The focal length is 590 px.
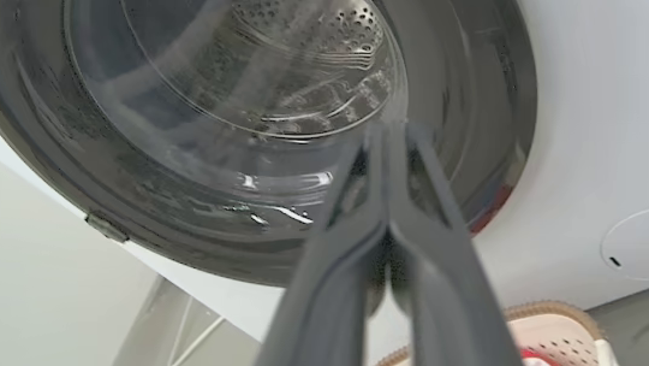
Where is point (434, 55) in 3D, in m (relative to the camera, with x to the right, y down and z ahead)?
(0.079, -0.092, 0.419)

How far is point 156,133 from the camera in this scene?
623 millimetres

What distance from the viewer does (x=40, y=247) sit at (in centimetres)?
139.1

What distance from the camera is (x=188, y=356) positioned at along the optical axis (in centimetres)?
138.3

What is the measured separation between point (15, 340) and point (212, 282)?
760mm

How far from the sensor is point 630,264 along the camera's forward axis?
589 mm

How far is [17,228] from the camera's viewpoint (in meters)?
1.369

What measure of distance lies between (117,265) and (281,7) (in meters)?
1.159

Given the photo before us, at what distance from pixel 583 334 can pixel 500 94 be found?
25.6 centimetres

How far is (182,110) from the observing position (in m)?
0.613

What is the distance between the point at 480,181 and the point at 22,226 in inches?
47.06

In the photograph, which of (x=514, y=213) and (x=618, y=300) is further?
(x=618, y=300)

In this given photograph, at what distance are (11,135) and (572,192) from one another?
0.514 metres

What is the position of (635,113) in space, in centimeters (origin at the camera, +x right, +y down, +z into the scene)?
(25.4, -5.6, 46.4)

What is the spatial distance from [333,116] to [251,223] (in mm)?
141

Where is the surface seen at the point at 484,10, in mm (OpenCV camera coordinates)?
(103, -112, 370)

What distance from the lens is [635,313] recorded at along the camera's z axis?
25.24 inches

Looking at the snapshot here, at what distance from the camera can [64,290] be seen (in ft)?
4.587

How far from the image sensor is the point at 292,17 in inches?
20.23

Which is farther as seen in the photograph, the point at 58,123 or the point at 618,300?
the point at 618,300
